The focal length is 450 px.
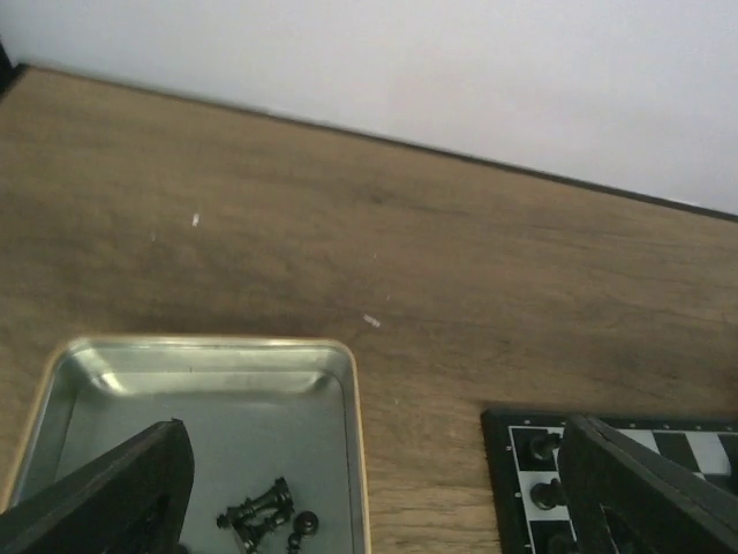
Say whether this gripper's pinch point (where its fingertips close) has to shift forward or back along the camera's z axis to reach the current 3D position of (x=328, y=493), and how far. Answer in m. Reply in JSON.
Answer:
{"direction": "forward", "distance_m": 0.205}

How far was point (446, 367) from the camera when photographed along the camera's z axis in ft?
1.234

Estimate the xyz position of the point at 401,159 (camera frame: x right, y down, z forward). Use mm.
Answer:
(32, -138, 515)

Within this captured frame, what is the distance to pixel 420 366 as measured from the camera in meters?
0.371

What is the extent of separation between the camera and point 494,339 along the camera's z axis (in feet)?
1.321

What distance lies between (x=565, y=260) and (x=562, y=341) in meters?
0.104

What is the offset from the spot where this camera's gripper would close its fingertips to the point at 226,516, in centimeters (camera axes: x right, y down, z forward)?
(-8.9, 10.7, 17.4)

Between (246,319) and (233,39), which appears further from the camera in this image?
(233,39)

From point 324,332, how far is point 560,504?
21.3 centimetres

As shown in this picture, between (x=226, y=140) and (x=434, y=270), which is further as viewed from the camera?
(x=226, y=140)

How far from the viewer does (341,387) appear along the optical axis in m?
0.341

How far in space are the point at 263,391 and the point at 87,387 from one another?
116 millimetres

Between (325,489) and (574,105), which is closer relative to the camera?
(325,489)

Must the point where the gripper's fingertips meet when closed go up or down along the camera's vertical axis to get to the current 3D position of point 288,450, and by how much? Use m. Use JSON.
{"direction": "down", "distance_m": 0.082}

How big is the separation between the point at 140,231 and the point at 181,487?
1.151 feet

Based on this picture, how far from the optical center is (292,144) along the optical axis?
19.26 inches

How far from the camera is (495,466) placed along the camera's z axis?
1.068 ft

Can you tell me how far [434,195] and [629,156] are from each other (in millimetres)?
269

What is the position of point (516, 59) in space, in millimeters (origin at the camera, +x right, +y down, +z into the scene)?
(148, -231, 468)

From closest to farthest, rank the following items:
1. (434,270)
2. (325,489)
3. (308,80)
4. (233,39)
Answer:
1. (325,489)
2. (434,270)
3. (233,39)
4. (308,80)

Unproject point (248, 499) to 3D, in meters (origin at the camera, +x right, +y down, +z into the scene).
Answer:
(-0.078, 0.135, 0.278)

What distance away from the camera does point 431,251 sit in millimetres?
446

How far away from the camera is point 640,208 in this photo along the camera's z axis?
0.563m

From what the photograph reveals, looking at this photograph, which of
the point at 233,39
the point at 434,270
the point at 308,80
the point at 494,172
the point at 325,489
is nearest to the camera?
the point at 325,489

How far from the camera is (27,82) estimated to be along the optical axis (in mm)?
455

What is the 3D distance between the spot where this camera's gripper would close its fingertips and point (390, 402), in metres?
0.261

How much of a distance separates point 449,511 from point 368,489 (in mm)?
59
